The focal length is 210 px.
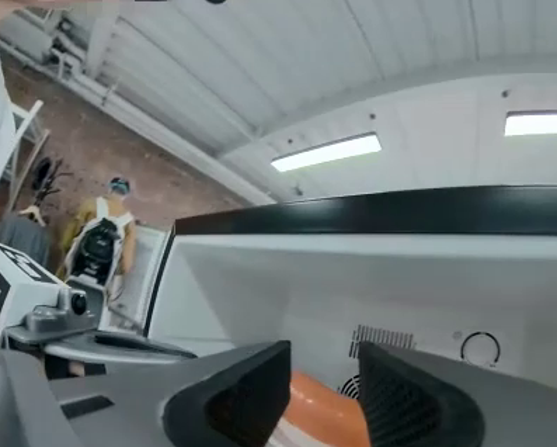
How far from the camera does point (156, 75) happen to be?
6.332ft

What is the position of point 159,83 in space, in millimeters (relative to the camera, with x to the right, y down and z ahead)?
(-1355, -1517, 2050)

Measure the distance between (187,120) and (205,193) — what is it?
1030 mm

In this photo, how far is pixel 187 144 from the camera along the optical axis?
7.989ft

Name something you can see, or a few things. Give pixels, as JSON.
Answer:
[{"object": "vent", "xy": [380, 339]}]

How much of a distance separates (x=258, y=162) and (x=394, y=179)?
1.94 m

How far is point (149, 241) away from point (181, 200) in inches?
49.11

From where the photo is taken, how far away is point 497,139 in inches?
51.55

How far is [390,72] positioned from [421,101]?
0.39m

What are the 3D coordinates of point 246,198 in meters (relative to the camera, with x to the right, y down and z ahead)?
(-0.537, -0.407, 3.559)

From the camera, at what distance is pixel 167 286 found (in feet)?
0.74

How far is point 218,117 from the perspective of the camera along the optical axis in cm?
240.9

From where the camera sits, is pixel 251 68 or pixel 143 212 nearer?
pixel 251 68

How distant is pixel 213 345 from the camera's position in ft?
0.82

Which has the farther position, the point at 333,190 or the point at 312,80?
the point at 333,190

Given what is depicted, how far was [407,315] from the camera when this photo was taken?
8.54 inches

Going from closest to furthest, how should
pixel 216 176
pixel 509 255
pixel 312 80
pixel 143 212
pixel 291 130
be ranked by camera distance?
pixel 509 255, pixel 312 80, pixel 291 130, pixel 143 212, pixel 216 176

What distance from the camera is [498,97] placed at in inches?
38.88
